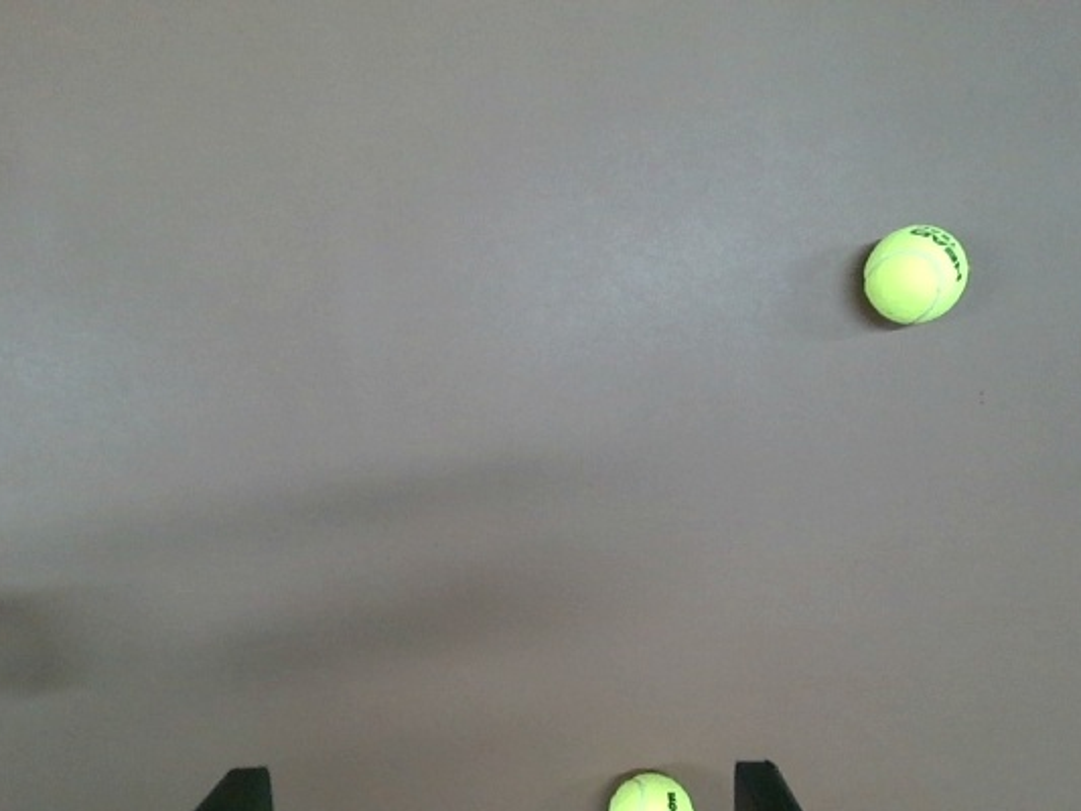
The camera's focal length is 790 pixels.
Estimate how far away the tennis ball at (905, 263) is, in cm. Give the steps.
True span ≈ 6.5 cm
Endpoints: (882, 240), (950, 308)
Span in the image = √((950 - 882)² + (308 - 240)²) = 96 px
Depth = focal length · true span / span in the image = 790 · 6.5 / 96 = 53.5 cm
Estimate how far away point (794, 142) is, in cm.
56.3
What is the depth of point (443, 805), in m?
0.657
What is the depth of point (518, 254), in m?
0.578
